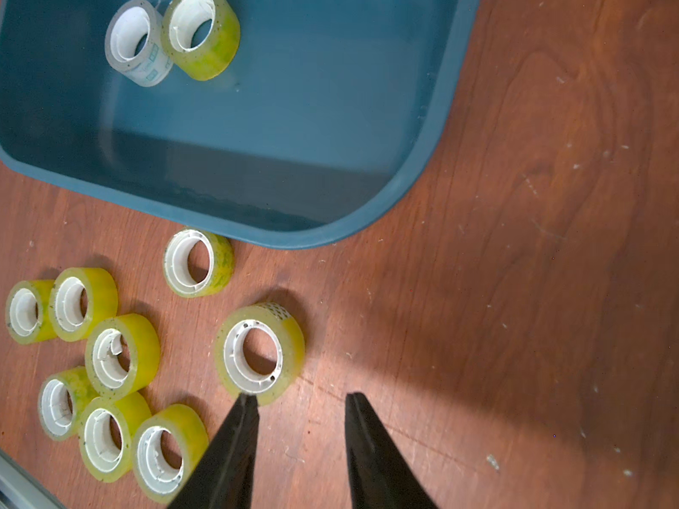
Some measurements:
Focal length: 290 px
- How much do I need to move up or down, in my own frame, to center the gripper on the storage box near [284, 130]? Tell me briefly.
- It's 72 millimeters up.
- Still short of the storage box after the jaws advance 91 millimeters straight ahead?
- yes
- The storage box, left of the hand or right of it? Tell me briefly.
- The storage box? left.
